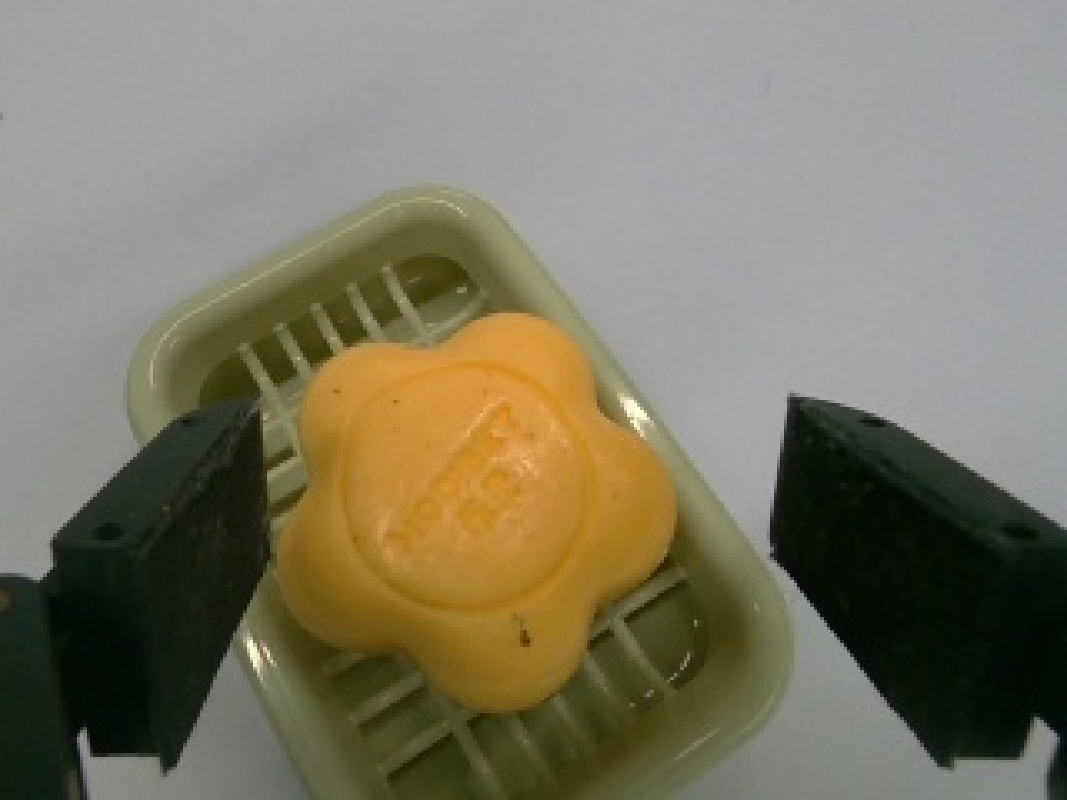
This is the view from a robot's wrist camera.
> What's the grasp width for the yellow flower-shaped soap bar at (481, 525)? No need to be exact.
60 mm
